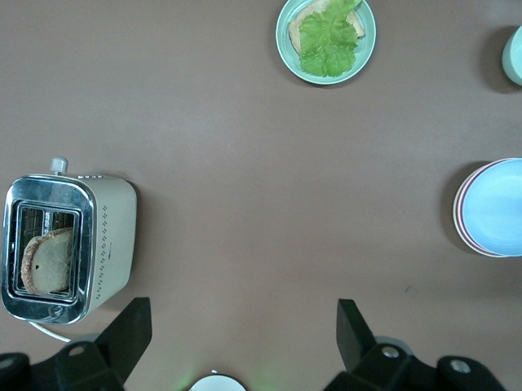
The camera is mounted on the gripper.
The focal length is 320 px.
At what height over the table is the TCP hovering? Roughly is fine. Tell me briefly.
The drop is 51 cm.
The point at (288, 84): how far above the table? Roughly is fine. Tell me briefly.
Its height is 0 cm.
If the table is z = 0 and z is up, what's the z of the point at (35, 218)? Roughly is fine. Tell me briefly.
Its height is 17 cm.
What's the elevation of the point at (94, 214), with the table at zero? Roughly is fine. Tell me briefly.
Its height is 18 cm.
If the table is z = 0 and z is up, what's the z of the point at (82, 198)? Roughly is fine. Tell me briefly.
It's 18 cm up.
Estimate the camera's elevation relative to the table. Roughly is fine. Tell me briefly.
It's 67 cm up.
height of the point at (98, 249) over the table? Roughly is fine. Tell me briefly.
It's 16 cm up.
